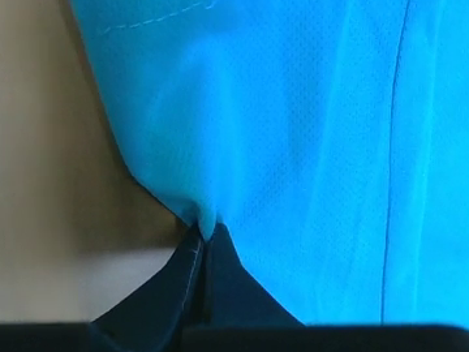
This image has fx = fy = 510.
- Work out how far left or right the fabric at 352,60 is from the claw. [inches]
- 1.7 in to the right
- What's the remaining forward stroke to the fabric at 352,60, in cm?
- 3.8 cm
